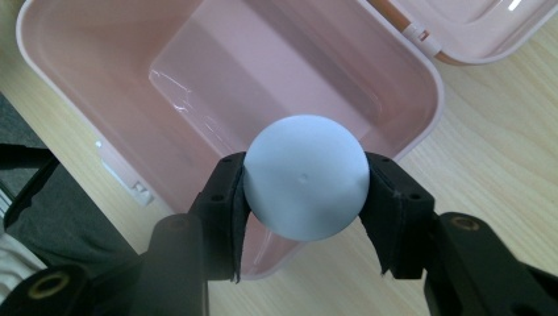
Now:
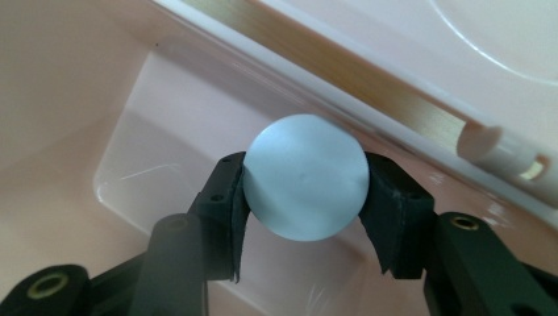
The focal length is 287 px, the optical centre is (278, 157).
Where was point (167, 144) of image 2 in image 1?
[216, 50]
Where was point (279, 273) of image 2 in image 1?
hidden
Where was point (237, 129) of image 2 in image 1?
[270, 52]
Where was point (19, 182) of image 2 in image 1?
[116, 38]
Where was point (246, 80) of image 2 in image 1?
[286, 18]
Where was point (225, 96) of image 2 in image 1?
[268, 26]
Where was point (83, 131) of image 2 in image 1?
[161, 21]
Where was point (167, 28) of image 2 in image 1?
out of view
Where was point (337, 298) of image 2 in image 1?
hidden
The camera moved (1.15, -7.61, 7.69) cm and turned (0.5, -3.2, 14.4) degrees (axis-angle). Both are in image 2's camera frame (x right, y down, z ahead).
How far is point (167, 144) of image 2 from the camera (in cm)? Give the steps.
Match in image 1: (216, 50)
Lens distortion: small
Without the rotation = (216, 50) rotated by (-0.5, 3.2, -14.4) degrees = (209, 71)
Disparity in y = 71 - 144 = -73 px
Pixels from centre = 71 - 157 = -86 px
Depth = (focal length × move down - pixels from centre × move ahead) / disparity = (287 × (-7.61) - (-86) × 7.69) / (-73) = (-2184.07 - (-661.34)) / (-73) = -1522.73 / (-73) = 20.9 cm
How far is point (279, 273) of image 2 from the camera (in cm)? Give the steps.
Match in image 1: hidden, so can't triangulate
Estimated depth ≈ 20.8 cm
